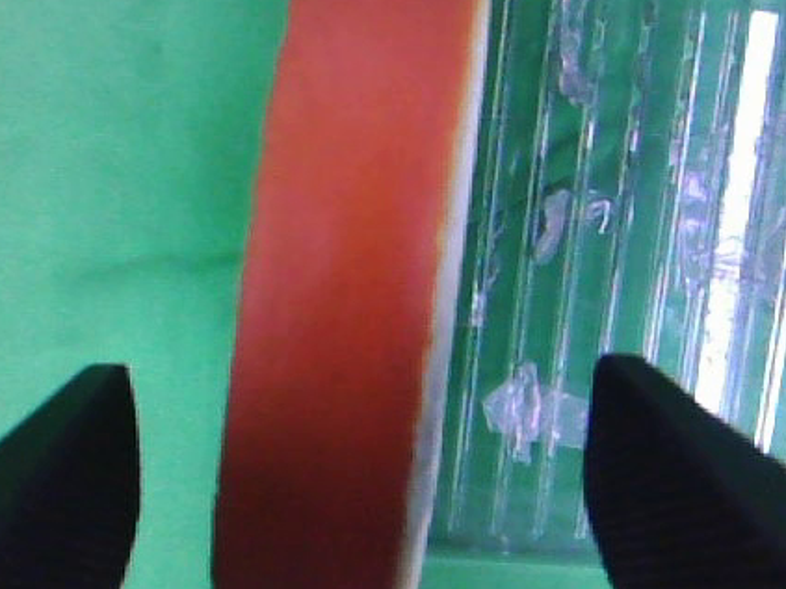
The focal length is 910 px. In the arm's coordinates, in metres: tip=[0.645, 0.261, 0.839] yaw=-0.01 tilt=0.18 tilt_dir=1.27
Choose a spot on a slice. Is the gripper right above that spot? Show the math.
Slice: pixel (331, 446)
Where the gripper would land: (357, 425)
Gap right in the image ~ -0.005 m
Gap up in the image ~ 0.012 m (measured in the arm's xy plane; from this camera angle, the point appears below the landing spot)
Image right, in the arm's axes = (cos(yaw), sin(yaw)) = (cos(-0.01), sin(-0.01)) = (1.000, -0.010)
Image up, in the arm's axes = (-sin(yaw), cos(yaw)) = (0.010, 1.000)
Move = gap right * image right + gap up * image up = -0.005 * (1.000, -0.010) + 0.012 * (0.010, 1.000) = (-0.005, 0.012) m
Goal = tip + move = (0.645, 0.261) + (-0.005, 0.012) = (0.640, 0.273) m
Distance to move = sqrt((-0.005)**2 + 0.012**2) = 0.013 m
Lined up (within 0.02 m)? 0.013 < 0.02, so yes
